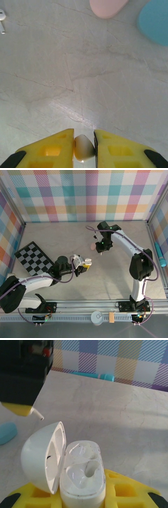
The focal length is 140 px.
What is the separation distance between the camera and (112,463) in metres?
0.286

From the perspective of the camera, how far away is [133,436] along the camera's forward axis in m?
0.347

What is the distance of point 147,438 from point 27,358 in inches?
12.33

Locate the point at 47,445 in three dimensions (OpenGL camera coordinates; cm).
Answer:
(-1.6, -0.9, -6.1)

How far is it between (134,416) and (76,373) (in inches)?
16.41

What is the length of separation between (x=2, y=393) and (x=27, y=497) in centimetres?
13.3

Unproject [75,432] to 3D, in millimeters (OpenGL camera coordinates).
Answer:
(-22, -21, -351)

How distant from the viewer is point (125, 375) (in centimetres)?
64.0

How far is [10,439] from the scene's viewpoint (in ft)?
1.061

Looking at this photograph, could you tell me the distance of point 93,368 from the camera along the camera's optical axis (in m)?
0.673

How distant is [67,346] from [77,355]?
0.200 ft

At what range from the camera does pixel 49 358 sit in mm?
136

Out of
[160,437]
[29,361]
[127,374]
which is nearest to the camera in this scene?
[29,361]

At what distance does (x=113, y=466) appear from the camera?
28.0 cm

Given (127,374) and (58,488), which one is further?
(127,374)

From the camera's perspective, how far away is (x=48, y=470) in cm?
6.1

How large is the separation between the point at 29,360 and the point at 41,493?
119 mm

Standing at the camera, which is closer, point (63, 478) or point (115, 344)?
point (63, 478)

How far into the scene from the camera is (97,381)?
0.584 m

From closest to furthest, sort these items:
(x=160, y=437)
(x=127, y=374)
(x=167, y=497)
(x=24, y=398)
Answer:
1. (x=24, y=398)
2. (x=167, y=497)
3. (x=160, y=437)
4. (x=127, y=374)

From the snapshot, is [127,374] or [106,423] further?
[127,374]

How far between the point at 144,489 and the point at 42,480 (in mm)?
45

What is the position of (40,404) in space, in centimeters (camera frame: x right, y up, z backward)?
(-13.5, 6.0, -43.9)
